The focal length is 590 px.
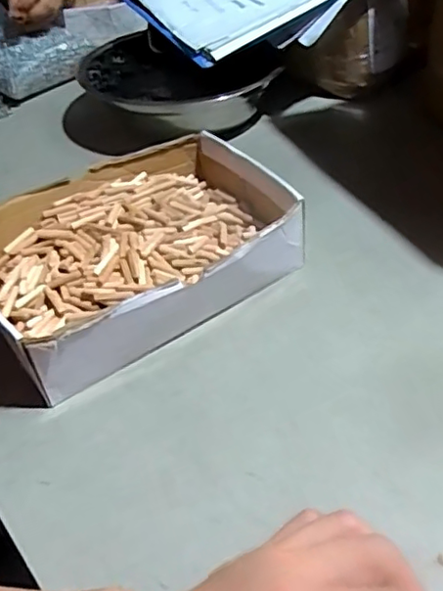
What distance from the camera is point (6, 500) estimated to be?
1.233 ft

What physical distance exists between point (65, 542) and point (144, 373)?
12.4cm

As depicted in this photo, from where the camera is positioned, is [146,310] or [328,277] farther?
[328,277]

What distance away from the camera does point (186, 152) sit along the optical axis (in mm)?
567

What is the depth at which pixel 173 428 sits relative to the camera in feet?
1.325

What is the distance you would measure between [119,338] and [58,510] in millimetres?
113

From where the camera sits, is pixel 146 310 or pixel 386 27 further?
pixel 386 27

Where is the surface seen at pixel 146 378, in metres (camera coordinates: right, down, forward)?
(-0.054, 0.059, 0.437)

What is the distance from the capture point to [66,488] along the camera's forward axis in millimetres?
377

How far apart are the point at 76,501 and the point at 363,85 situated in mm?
585

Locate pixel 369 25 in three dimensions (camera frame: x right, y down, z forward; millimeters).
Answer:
(173, -315, 657)

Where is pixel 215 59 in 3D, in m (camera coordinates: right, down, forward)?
(-0.006, -0.244, 0.590)

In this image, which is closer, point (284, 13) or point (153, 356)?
point (153, 356)

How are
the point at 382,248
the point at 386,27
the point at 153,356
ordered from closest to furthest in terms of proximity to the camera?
the point at 153,356
the point at 382,248
the point at 386,27

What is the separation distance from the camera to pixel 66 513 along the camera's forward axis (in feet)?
1.201

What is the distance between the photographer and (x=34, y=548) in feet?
1.157

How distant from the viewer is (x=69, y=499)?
0.372 m

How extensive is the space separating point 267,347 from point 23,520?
19.1 centimetres

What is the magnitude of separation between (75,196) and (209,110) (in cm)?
19.1

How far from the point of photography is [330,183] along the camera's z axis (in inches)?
23.77

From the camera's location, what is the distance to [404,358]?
1.391 feet

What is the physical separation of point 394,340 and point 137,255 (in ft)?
0.699

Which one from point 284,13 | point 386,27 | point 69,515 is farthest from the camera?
point 386,27
